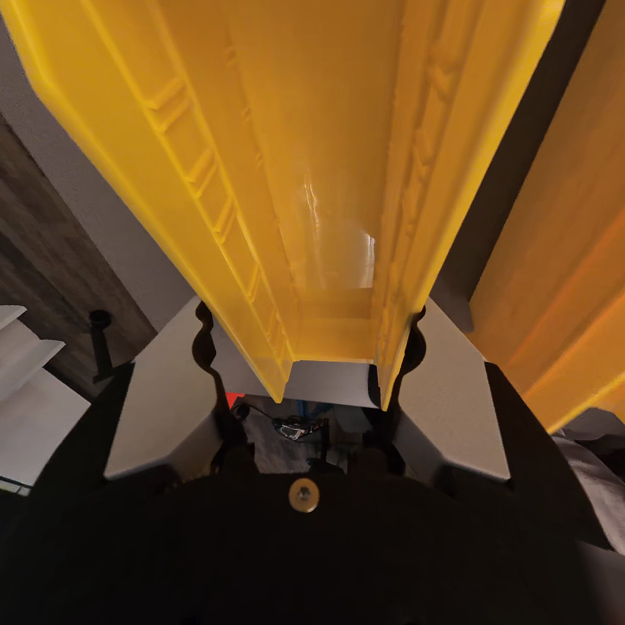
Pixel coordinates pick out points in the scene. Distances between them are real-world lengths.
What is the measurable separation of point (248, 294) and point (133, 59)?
0.346 ft

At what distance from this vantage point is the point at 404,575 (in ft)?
0.134

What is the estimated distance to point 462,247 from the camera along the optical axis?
24.0 cm

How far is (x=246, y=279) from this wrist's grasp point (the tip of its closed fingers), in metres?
0.040

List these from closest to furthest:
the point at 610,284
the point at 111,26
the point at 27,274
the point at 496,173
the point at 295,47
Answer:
the point at 111,26 < the point at 610,284 < the point at 295,47 < the point at 496,173 < the point at 27,274

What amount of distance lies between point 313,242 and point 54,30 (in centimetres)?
16.8

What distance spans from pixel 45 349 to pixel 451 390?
2705 millimetres

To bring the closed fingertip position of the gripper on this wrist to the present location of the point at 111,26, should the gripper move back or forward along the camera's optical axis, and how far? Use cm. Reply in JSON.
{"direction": "back", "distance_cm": 8.0}

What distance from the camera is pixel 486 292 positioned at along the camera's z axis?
23.1 cm

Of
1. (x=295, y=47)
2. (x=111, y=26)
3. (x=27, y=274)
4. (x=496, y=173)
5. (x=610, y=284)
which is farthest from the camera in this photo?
(x=27, y=274)

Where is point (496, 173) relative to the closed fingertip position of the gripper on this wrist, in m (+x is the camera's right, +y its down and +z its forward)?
(0.139, -0.090, 0.044)

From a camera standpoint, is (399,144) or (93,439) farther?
(399,144)

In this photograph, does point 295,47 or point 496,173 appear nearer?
point 295,47

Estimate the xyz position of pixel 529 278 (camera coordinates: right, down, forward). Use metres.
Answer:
(0.139, -0.022, 0.168)

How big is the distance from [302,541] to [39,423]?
3.138m

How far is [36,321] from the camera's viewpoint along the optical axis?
71.00 inches

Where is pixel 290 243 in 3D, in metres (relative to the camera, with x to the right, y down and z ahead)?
(-0.019, -0.058, 0.222)

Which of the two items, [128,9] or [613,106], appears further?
[613,106]

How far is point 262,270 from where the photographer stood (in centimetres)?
18.1

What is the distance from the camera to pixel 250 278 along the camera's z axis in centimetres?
16.3

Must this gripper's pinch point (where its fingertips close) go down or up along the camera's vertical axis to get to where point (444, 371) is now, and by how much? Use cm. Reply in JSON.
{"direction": "down", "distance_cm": 3.3}

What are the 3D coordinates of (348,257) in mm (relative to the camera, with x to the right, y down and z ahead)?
(30, -46, 221)

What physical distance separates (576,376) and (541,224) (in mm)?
91

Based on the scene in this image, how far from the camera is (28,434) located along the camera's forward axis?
204.0cm

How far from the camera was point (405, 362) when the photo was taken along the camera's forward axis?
4.32 inches

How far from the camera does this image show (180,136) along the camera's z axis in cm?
10.0

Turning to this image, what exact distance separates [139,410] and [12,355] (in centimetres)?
267.9
